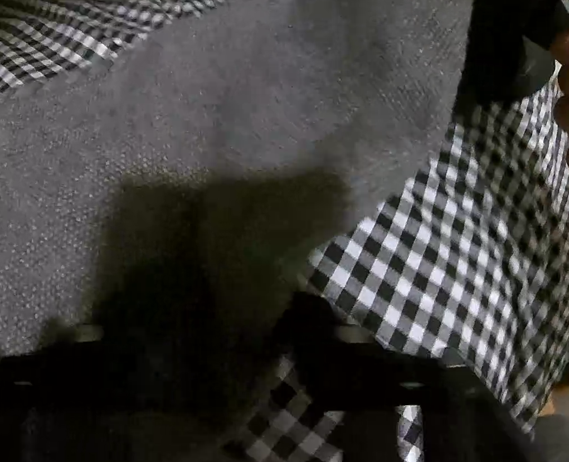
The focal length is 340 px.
- Tell me by how much pixel (183, 8) is farther from the camera than pixel (331, 276). Answer in centimetres.
- 7.3 cm
- Give the depth of pixel (178, 408) relative to the camera. Answer in centimetres.
- 9.6 cm
- farther from camera: pixel (176, 419) or pixel (109, 25)?
- pixel (109, 25)
- Is pixel (471, 347) less than 7 cm out from the lens? Yes or no?
- no
- Determine the distance from pixel (331, 276) to pixel (178, 408). Answer in centimetres.
- 7.5 cm
- Give me the range from the camera to pixel (26, 281). Answer in centimetres.
- 10.4 cm
